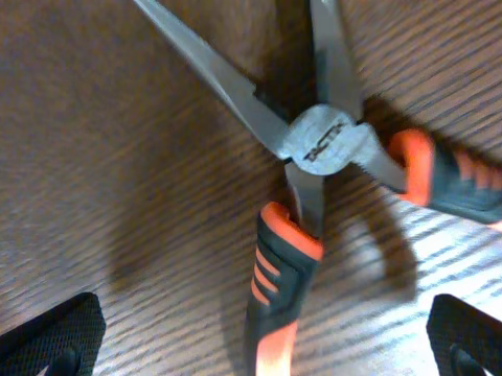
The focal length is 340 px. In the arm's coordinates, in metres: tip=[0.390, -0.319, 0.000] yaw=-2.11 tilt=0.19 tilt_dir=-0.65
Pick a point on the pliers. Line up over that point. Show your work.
Pliers: pixel (432, 173)
Spot straight below the gripper: (262, 311)
Error right in the picture ≈ 0.038 m
Error up in the picture ≈ 0.041 m
Picture right, in the arm's axes = (cos(yaw), sin(yaw)) = (cos(-2.11), sin(-2.11)) = (-0.513, -0.858)
Picture up, in the arm's axes = (-sin(yaw), cos(yaw)) = (0.858, -0.513)
Move = error right × picture right + error up × picture up = 0.038 × (-0.513, -0.858) + 0.041 × (0.858, -0.513) = (0.016, -0.054) m
Target = tip + move = (0.390, -0.319) + (0.016, -0.054) = (0.406, -0.373) m
Distance to move = √(0.016² + (-0.054)²) = 0.056 m
Already lined up (within 0.02 m)? 0.056 ≥ 0.02, so no
